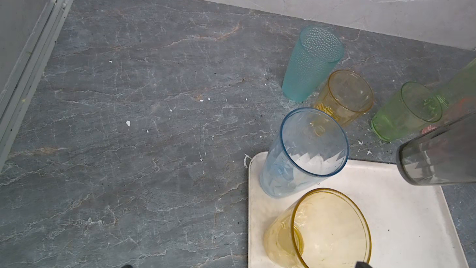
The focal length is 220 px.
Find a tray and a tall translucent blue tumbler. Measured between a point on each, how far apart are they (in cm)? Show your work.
Tray: pixel (418, 256), depth ≈ 37.0 cm
Tall translucent blue tumbler: pixel (313, 71), depth ≈ 36.9 cm
Offset in the image plane ≈ 34.2 cm
Depth offset = 37.0 - 36.9 = 0.1 cm
Straight-line distance = √(offset in the image plane² + depth offset²) = √(34.2² + 0.1²) = 34.2 cm
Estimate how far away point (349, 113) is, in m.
0.354
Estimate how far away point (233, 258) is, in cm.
31.6
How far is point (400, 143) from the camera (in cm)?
46.7
